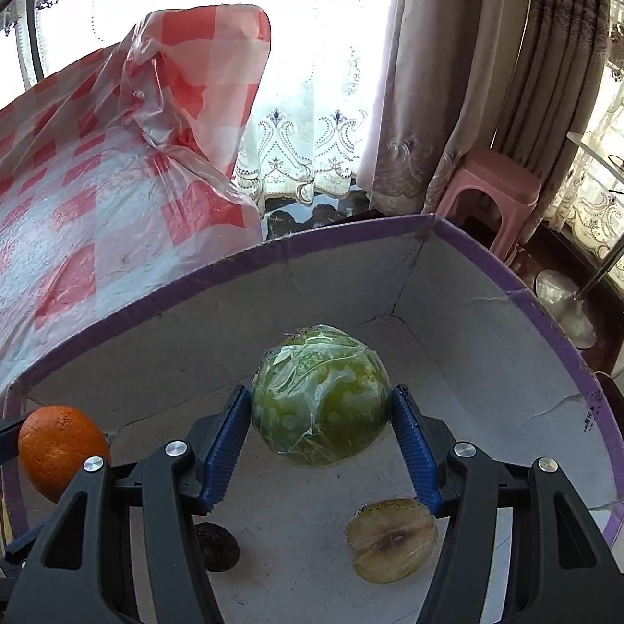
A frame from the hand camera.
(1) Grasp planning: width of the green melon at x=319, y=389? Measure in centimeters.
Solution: Something like 5.2cm.
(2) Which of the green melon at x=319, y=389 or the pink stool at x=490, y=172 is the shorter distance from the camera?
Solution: Looks like the green melon.
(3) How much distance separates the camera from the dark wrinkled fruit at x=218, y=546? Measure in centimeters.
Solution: About 13.6cm.
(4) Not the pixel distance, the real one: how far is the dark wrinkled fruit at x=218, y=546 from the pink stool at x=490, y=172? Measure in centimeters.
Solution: Best guess: 100.7cm.
